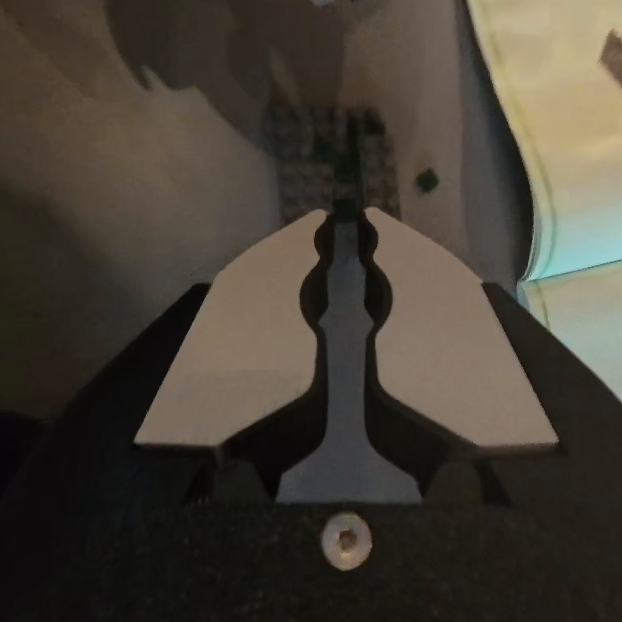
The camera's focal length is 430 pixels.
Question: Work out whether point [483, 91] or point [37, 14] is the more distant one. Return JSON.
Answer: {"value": "point [483, 91]"}

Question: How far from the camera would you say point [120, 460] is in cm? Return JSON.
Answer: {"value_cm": 6.9}

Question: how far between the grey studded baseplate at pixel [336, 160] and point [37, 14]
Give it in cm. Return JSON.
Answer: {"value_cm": 12.0}

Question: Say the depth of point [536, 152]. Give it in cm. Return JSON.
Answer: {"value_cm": 17.5}

